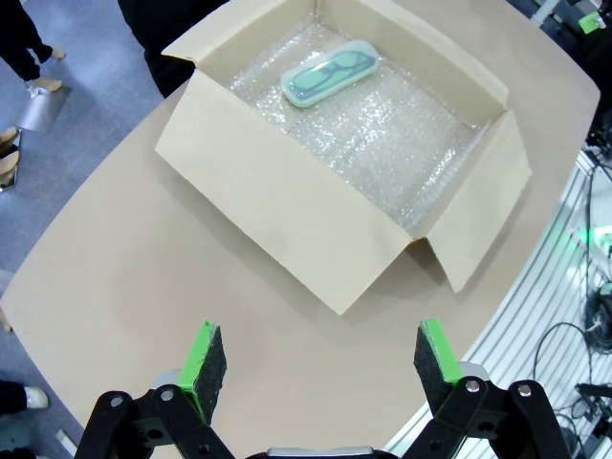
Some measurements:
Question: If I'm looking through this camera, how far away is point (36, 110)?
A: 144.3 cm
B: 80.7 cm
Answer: A

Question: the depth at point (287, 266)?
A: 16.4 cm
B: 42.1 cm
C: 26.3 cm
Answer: B

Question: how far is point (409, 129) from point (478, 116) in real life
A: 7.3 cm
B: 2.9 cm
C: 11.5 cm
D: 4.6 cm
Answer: C

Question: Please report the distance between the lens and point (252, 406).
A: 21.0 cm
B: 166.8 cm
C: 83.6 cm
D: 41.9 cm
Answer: D

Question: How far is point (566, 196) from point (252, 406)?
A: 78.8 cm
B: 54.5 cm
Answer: A

